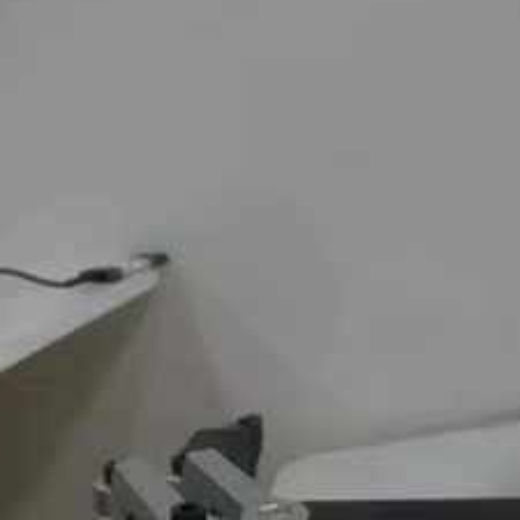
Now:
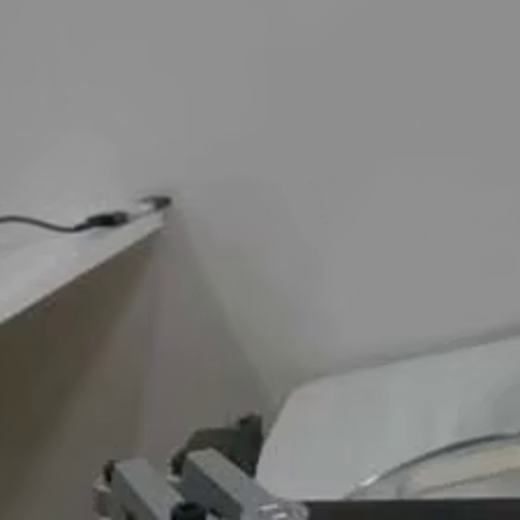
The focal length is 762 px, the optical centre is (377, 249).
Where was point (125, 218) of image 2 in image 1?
[120, 275]
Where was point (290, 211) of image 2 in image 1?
[291, 275]
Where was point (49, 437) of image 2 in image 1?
[23, 500]
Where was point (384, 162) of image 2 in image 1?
[392, 230]
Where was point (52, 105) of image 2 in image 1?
[52, 153]
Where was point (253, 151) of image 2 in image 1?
[256, 211]
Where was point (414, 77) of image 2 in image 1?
[427, 144]
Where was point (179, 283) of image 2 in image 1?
[170, 344]
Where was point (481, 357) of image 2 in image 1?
[485, 440]
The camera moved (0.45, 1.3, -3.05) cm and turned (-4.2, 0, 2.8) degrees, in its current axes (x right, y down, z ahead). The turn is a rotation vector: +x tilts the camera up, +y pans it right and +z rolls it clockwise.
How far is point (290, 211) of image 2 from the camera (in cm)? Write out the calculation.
In image 1: (291, 275)
Lens distortion: small
With the camera's turn undone = (291, 275) rotated by (4.2, 0, -2.8) degrees = (291, 223)
Shift in y = 223 - 211 = 12 px
Pixels from centre = 223 - 249 = -26 px
Depth = (focal length * move down - pixels from centre * move ahead) / shift = (762 * 1.3 - (-26) * (-3.05)) / 12 = (990.6 - 79.3) / 12 = 911.3 / 12 = 75.9 cm
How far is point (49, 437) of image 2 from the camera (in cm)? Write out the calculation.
In image 1: (23, 500)
Lens distortion: small
With the camera's turn undone = (23, 500) rotated by (4.2, 0, -2.8) degrees = (42, 456)
Shift in y = 456 - 437 = 19 px
Pixels from centre = 456 - 249 = 207 px
Depth = (focal length * move down - pixels from centre * move ahead) / shift = (762 * 1.3 - 207 * (-3.05)) / 19 = (990.6 - (-631.35)) / 19 = 1621.95 / 19 = 85.4 cm
